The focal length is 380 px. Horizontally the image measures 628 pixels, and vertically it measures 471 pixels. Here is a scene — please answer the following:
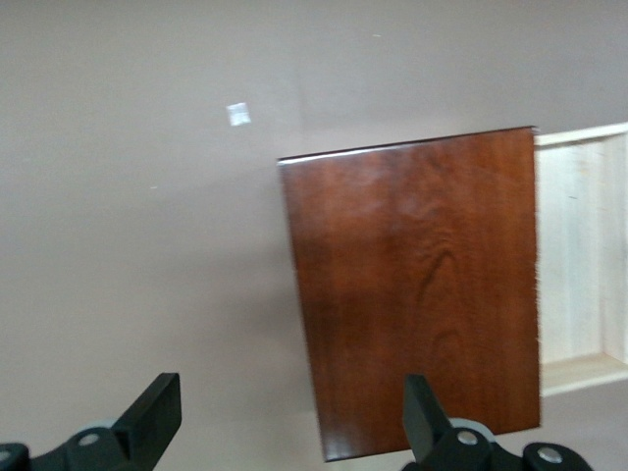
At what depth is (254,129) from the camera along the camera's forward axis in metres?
0.56

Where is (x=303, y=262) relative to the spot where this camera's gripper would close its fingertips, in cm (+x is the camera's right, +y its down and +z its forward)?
(-0.3, -3.9, 21.9)

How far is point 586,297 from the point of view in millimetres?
514

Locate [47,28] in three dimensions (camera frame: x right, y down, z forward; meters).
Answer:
(-0.368, -0.288, 0.516)

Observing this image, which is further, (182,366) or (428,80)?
(182,366)

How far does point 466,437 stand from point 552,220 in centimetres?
47.5

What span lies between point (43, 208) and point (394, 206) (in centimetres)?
51.9

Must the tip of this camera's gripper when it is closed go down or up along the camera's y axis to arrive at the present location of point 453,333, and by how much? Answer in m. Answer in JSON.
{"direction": "down", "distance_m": 0.038}

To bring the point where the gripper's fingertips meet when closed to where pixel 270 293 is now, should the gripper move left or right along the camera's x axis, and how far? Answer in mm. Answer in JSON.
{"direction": "left", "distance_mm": 64}

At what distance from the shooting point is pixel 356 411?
418 mm

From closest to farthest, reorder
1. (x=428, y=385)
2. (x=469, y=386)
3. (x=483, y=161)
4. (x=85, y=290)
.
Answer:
1. (x=428, y=385)
2. (x=483, y=161)
3. (x=469, y=386)
4. (x=85, y=290)

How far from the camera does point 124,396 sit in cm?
62.7

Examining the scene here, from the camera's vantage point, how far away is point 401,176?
0.37 m

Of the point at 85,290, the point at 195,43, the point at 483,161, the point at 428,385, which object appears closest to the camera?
the point at 428,385

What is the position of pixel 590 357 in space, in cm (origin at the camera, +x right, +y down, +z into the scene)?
(38.0, 16.4, 52.5)

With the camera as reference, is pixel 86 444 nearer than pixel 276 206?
Yes

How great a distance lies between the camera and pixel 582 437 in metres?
0.68

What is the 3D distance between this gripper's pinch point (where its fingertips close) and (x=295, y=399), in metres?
0.52

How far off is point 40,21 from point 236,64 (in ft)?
0.88

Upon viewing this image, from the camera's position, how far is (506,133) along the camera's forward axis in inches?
14.57

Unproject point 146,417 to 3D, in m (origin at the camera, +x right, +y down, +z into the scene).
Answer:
(-0.055, 0.058, 0.122)

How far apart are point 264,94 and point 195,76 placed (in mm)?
100

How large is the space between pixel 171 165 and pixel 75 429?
47.5cm

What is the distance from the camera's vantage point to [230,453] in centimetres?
65.8

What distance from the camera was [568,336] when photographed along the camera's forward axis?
1.716 feet

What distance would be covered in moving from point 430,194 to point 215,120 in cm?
33.7

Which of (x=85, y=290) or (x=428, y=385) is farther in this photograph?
(x=85, y=290)
